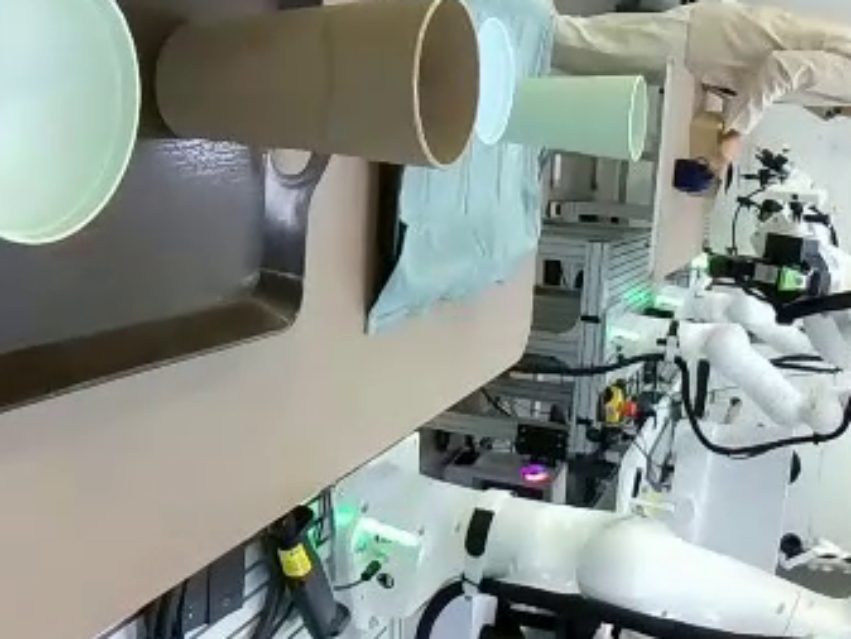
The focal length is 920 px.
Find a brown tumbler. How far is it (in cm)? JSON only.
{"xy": [372, 82], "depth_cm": 41.9}
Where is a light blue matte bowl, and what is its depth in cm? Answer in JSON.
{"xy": [23, 107], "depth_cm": 37.2}
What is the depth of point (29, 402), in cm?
42.0
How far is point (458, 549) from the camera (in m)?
1.081
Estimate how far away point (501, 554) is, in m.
1.068
